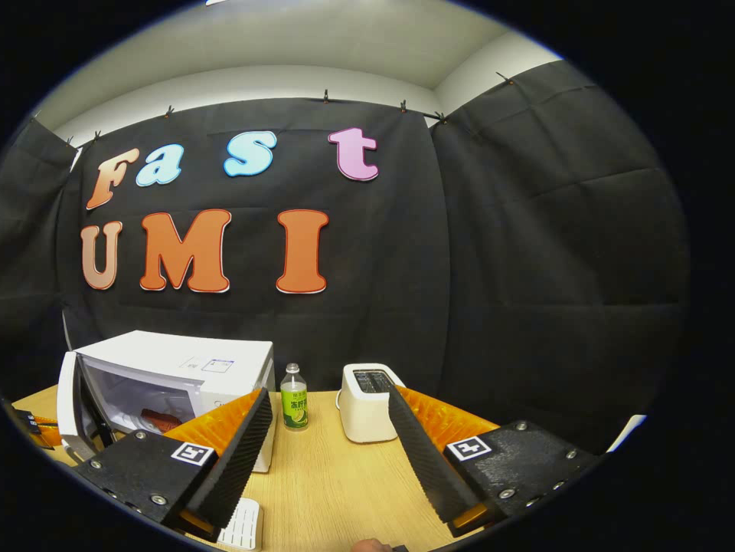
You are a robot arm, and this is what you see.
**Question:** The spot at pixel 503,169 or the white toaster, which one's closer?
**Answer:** white toaster

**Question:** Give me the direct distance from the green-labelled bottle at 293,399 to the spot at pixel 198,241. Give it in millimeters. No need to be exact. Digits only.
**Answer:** 631

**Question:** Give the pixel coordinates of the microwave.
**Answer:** 193,364

